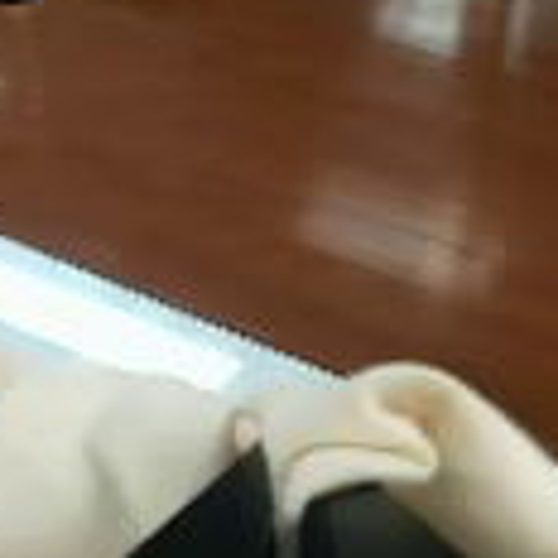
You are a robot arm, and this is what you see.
Question: I'd like to know the distance between the surface at <40, 122> and the surface at <377, 26>. Report lengths in metres.
Answer: around 0.418 m

Question: depth of the surface at <295, 233>
Report lengths in metres.
Answer: around 1.069 m

Question: Report the depth value at the surface at <190, 281>. Report lengths in metres.
Answer: around 1.022 m

